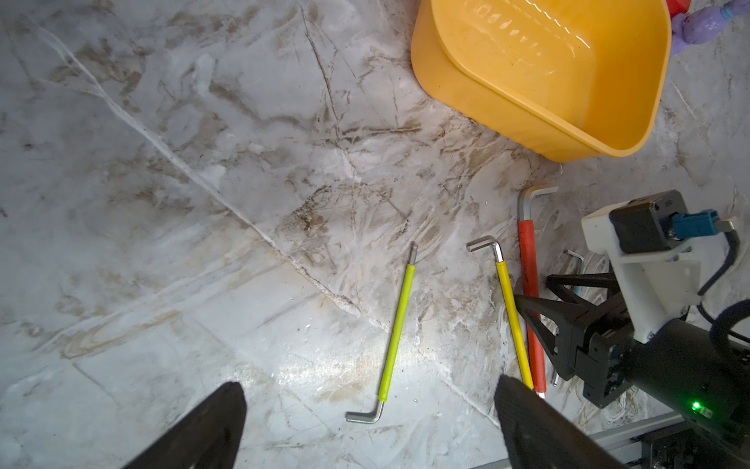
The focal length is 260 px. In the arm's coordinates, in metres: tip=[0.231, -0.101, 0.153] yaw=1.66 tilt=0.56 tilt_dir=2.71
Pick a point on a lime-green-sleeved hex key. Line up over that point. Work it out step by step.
Lime-green-sleeved hex key: at (358, 417)
Where the gripper would land: (323, 306)
Offset right in the image ≈ 0.031 m
Offset up in the image ≈ -0.097 m
Image right, in the arm's axes = (cos(yaw), sin(yaw)) = (cos(1.66), sin(1.66)) = (-0.089, 0.996)
Image up, in the arm's axes = (-sin(yaw), cos(yaw)) = (-0.996, -0.089)
Move = offset right × image right + offset up × image up = 0.031 × (-0.089, 0.996) + (-0.097) × (-0.996, -0.089) = (0.094, 0.040) m
Goal = tip + move = (0.231, -0.101) + (0.094, 0.040) = (0.325, -0.061) m
Length of the move = √(0.094² + 0.040²) = 0.102 m
Lined up to begin with (within 0.02 m)? 0.102 ≥ 0.02, so no
